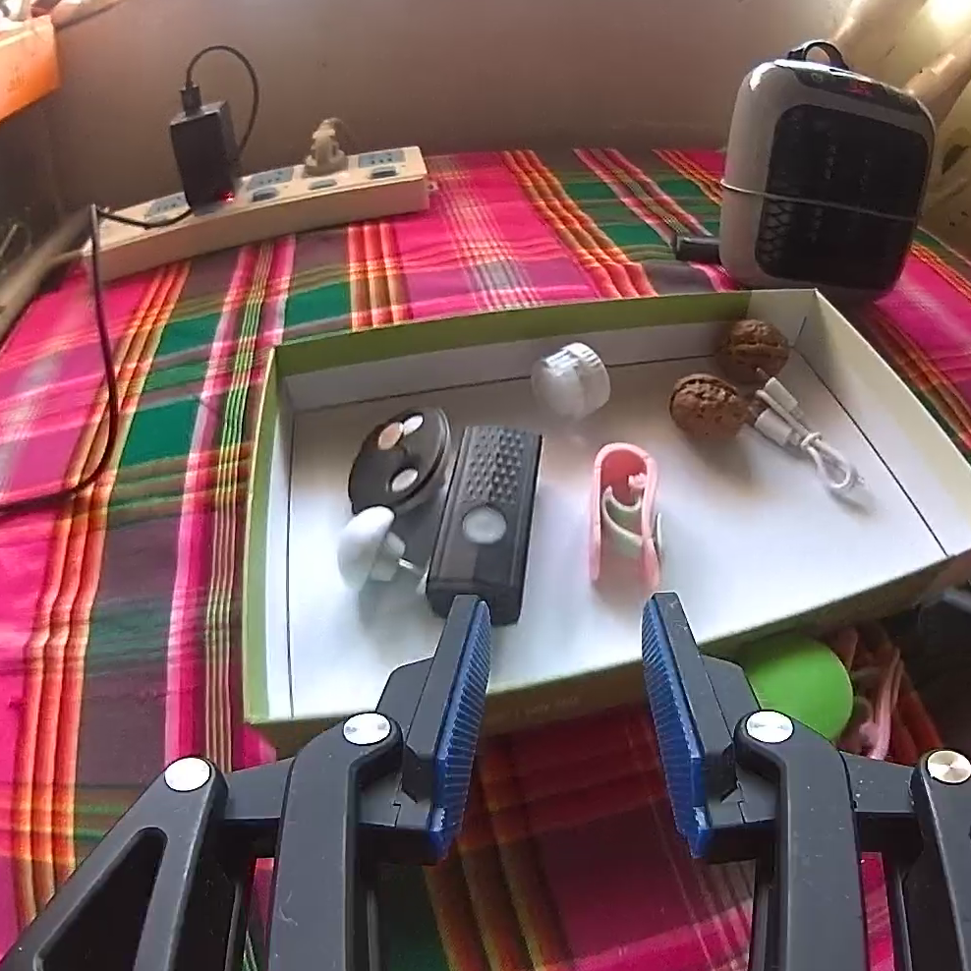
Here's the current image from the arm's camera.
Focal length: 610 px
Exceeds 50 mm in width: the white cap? no
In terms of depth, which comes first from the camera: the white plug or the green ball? the green ball
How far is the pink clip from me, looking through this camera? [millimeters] approximately 189 mm
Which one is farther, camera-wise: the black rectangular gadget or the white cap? the white cap
